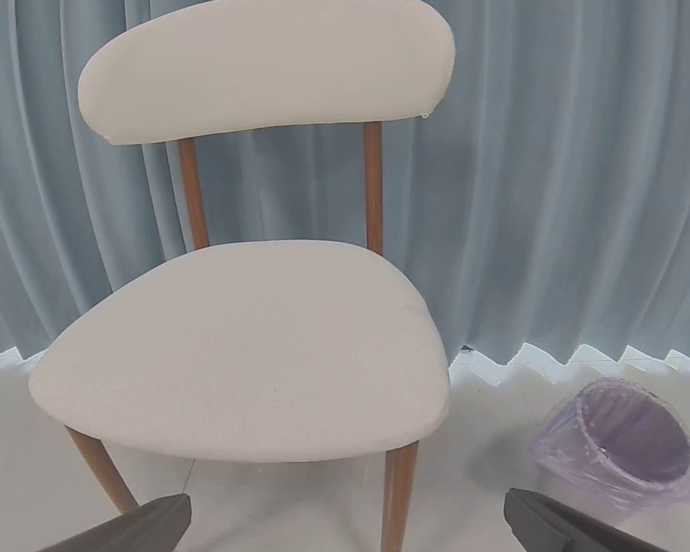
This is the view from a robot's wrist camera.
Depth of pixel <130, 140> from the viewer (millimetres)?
around 409 millimetres
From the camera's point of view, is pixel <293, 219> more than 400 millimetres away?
yep
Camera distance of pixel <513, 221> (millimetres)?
around 711 millimetres
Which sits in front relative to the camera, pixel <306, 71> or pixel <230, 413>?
pixel <230, 413>
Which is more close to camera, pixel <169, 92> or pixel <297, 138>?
pixel <169, 92>
